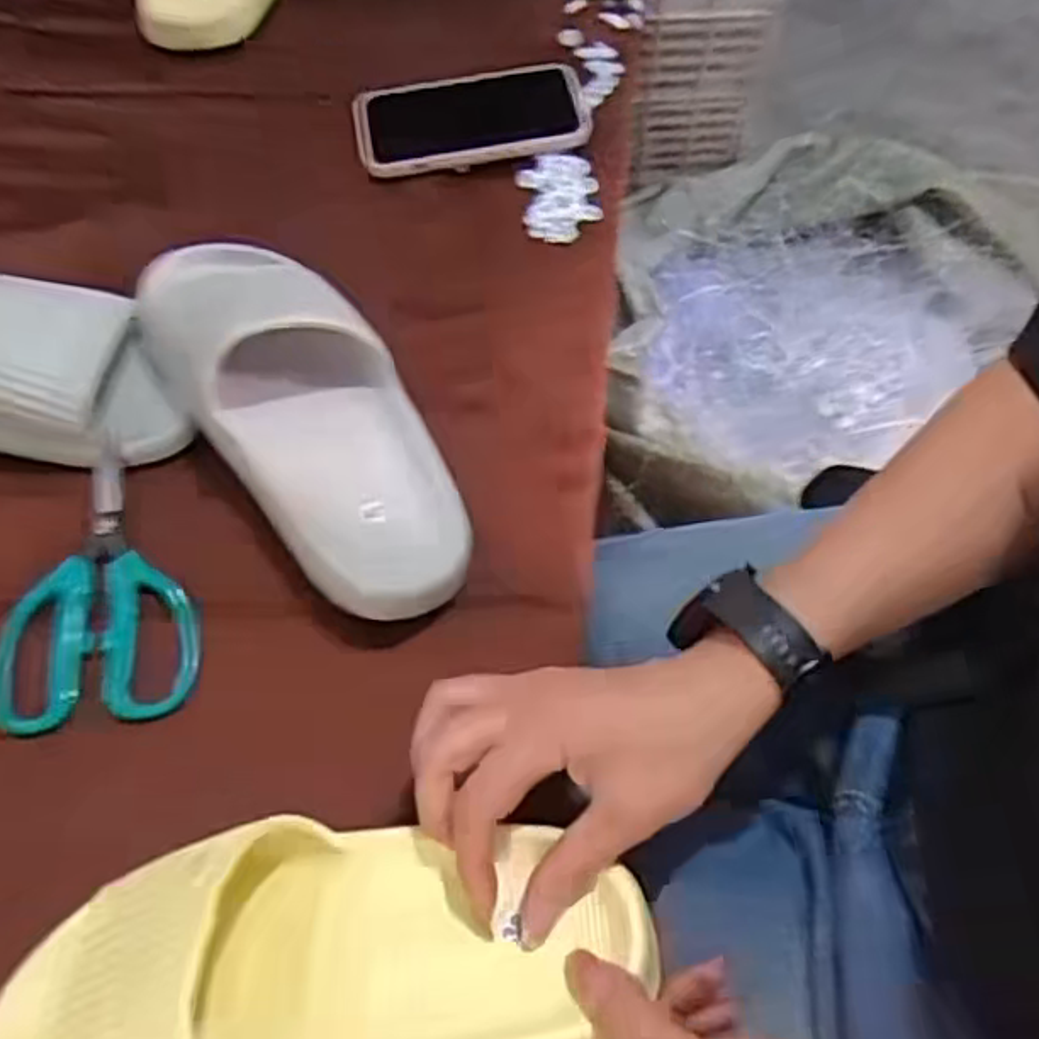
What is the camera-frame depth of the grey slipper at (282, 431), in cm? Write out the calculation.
Opposite edges: (180, 247), (447, 603)
Real span across the line of sight ≈ 23.4 cm
Span in the image = √((447 − 180)² + (603 − 247)²) = 445 px
Focal length ≈ 1000 px
Distance = focal length × real span / span in the image = 1000 × 23.4 / 445 = 52.6 cm
